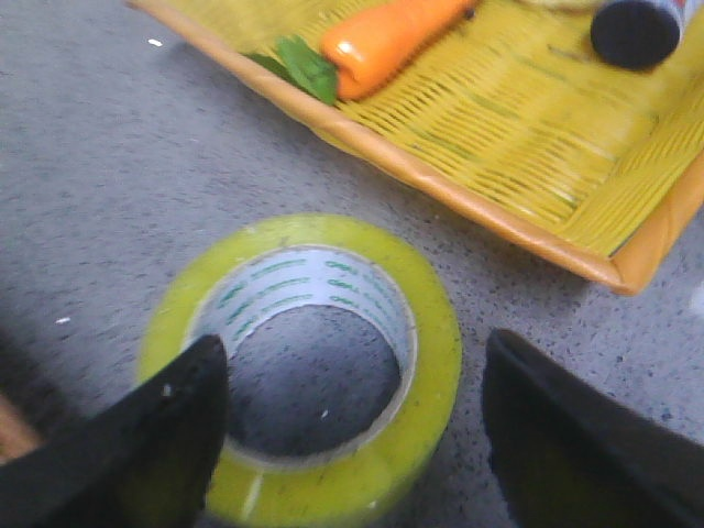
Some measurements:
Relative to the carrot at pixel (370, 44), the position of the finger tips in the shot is lower.
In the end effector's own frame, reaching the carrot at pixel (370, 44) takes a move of 0.012 m to the right, 0.069 m up and 0.211 m forward.
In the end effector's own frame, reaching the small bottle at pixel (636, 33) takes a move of 0.158 m to the right, 0.074 m up and 0.221 m forward.
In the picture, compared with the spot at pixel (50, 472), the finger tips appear higher.
